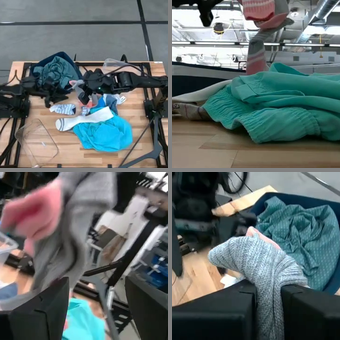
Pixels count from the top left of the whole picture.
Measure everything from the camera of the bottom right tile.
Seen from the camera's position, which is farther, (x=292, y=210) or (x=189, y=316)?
(x=292, y=210)

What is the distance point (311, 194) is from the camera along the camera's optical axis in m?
2.10

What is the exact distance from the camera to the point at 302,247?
412 mm

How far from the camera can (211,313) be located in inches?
1.33

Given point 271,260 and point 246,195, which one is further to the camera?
point 246,195

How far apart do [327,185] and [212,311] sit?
8.422 ft

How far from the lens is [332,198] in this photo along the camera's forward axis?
2.01 meters

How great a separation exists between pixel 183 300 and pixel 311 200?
0.51 meters

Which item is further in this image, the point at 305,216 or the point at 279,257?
the point at 305,216

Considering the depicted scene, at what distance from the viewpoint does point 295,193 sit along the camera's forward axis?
6.965 feet

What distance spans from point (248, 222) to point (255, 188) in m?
2.23

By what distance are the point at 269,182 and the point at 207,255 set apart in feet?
6.96

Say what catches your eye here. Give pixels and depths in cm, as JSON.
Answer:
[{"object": "knitted grey-and-coral sock", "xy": [260, 260], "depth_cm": 8.9}]

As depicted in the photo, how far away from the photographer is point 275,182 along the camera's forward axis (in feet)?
7.58

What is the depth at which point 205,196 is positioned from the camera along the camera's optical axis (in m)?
0.20

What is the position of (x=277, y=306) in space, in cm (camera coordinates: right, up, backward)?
(1.1, -2.6, -7.8)

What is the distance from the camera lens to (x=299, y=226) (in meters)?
0.43

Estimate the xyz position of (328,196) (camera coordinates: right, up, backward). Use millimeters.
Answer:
(952, 772, -2035)
